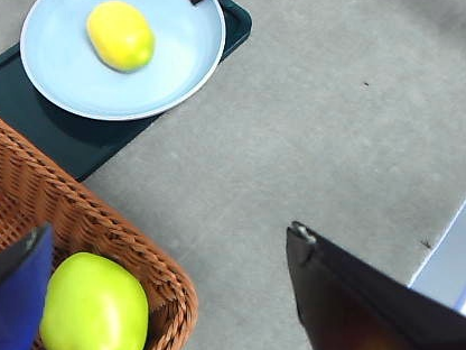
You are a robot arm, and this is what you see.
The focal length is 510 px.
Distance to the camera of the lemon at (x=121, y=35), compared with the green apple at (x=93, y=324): farther.
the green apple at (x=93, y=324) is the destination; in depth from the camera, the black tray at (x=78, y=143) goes closer
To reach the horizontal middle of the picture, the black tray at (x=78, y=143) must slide right.
